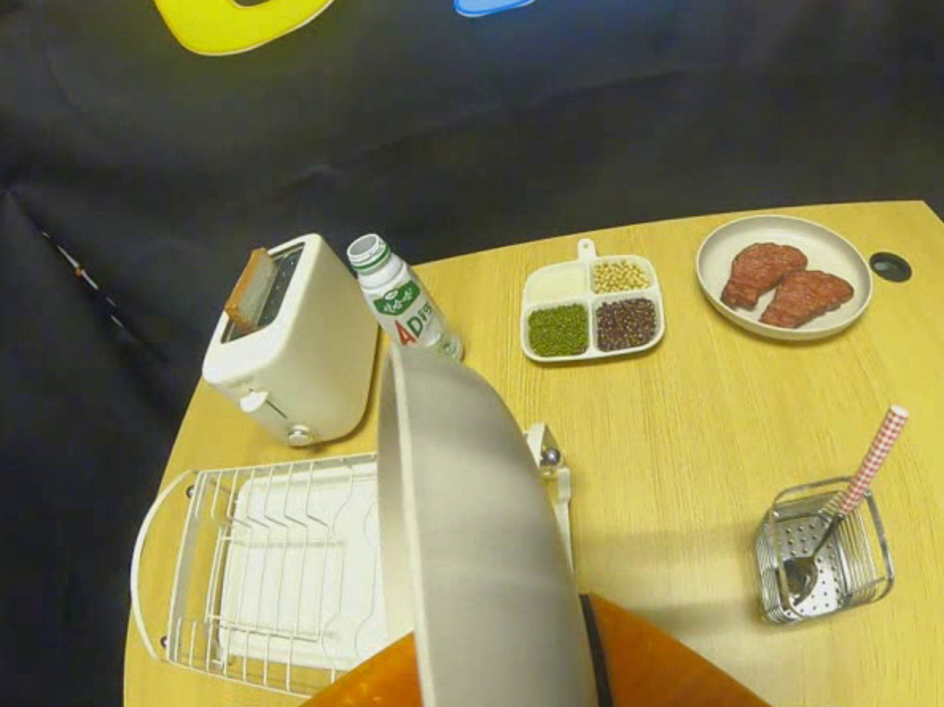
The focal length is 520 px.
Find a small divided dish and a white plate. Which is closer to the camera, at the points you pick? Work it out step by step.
Small divided dish: at (565, 282), depth ≈ 59.9 cm
White plate: at (826, 250), depth ≈ 53.3 cm
Compare the depths: 53.3 < 59.9
Answer: white plate
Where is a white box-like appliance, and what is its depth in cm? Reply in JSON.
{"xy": [290, 367], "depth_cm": 44.7}
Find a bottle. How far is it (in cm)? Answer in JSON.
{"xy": [403, 306], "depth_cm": 47.7}
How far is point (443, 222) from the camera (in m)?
0.777
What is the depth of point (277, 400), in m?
0.466
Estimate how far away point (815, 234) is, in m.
0.540
